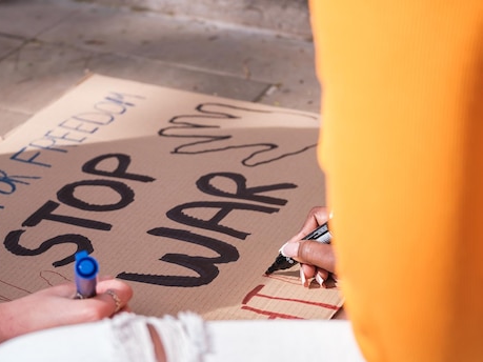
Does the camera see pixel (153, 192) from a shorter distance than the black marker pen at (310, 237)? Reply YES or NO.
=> NO
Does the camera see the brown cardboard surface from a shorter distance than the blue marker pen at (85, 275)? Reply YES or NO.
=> NO
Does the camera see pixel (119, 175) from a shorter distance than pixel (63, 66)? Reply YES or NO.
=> YES
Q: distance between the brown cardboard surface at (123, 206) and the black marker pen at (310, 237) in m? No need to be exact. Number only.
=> 0.3
